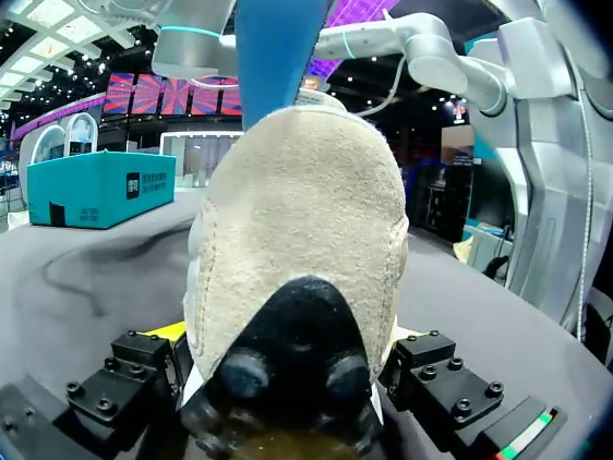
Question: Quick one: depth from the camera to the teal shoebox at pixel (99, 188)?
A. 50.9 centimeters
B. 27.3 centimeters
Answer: B. 27.3 centimeters

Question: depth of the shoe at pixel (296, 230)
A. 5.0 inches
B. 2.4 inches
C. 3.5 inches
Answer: B. 2.4 inches

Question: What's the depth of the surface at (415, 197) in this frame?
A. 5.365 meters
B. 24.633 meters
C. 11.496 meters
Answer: A. 5.365 meters

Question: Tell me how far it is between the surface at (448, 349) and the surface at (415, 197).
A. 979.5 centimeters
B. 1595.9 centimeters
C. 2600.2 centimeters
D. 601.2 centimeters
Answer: D. 601.2 centimeters

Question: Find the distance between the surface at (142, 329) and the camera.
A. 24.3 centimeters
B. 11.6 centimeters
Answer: B. 11.6 centimeters

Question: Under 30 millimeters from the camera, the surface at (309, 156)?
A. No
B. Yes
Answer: A. No

